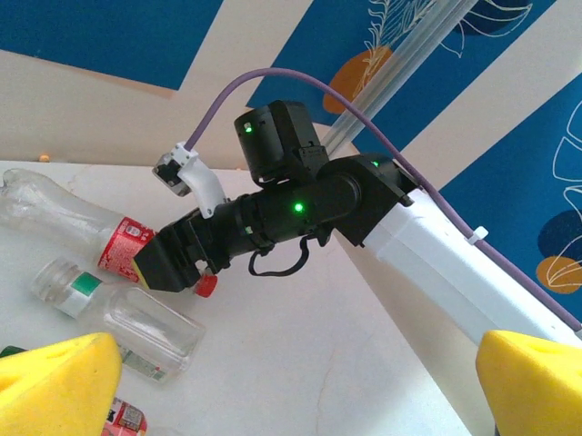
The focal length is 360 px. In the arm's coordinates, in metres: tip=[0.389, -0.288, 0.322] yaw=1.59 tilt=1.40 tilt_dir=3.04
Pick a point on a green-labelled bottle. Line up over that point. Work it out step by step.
Green-labelled bottle: pixel (118, 308)
Where the gripper would land: below the picture
Offset right in the picture ≈ -0.031 m
Offset up in the picture ≈ 0.154 m
Picture right, in the arm's axes = (cos(yaw), sin(yaw)) = (cos(1.59), sin(1.59)) = (-0.019, 1.000)
Picture up, in the arm's axes = (-sin(yaw), cos(yaw)) = (-1.000, -0.019)
Move = offset right * picture right + offset up * picture up = -0.031 * (-0.019, 1.000) + 0.154 * (-1.000, -0.019) = (-0.153, -0.034) m
Target = tip + move = (0.389, -0.288) + (-0.153, -0.034) = (0.236, -0.322) m
Length of the move = sqrt((-0.153)^2 + (-0.034)^2) = 0.157 m
Lined up already (within 0.02 m)? 0.157 >= 0.02, so no
